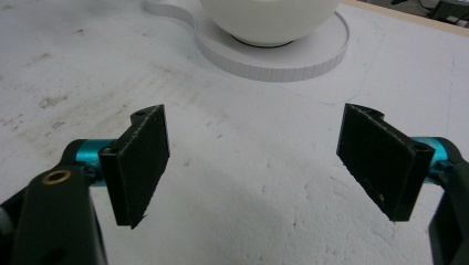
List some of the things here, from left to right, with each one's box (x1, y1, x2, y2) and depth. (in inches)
- white round tray: [144, 0, 350, 83], 8.9 in
- white bowl: [200, 0, 341, 46], 7.5 in

